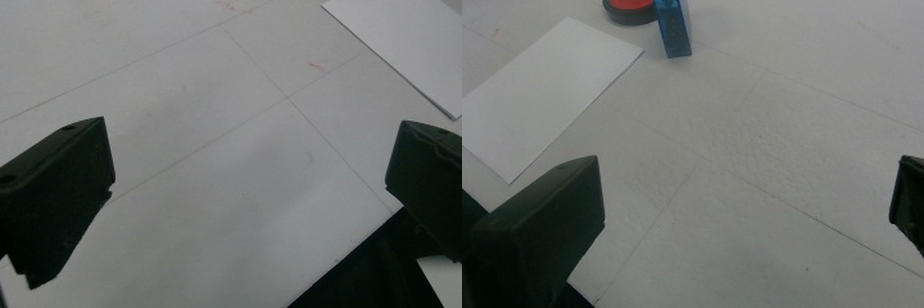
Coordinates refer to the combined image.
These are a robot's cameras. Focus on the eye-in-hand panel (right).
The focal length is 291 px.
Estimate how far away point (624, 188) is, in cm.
19.5
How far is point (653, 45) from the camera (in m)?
0.260
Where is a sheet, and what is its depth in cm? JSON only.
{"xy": [537, 96], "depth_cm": 24.3}
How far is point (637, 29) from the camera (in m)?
0.273
